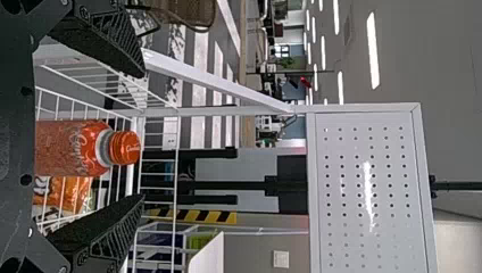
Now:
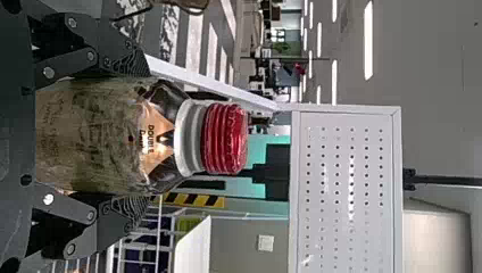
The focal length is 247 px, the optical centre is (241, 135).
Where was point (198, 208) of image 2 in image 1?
[210, 225]
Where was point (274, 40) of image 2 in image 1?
[278, 56]
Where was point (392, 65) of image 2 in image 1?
[399, 73]
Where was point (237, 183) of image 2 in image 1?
[249, 197]
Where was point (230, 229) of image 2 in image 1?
[243, 245]
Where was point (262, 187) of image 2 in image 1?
[274, 199]
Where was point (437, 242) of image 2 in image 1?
[465, 255]
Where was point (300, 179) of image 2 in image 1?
[319, 183]
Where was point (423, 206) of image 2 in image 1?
[445, 215]
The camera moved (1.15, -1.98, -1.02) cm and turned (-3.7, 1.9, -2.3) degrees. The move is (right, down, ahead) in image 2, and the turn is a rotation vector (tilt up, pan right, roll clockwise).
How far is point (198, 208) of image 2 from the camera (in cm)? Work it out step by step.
Match in image 1: (210, 225)
Lens distortion: small
Corrected for the turn = (210, 225) rotated by (3.7, -1.9, 2.3) degrees = (199, 206)
Shift in y = 206 - 208 = -2 px, too small to triangulate
Estimated depth ~ 209.6 cm
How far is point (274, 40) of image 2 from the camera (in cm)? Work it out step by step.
Match in image 1: (278, 56)
Lens distortion: small
Corrected for the turn = (278, 56) rotated by (3.7, -1.9, 2.3) degrees = (274, 40)
Shift in x = 274 - 274 = 0 px, too small to triangulate
Estimated depth ~ 813.7 cm
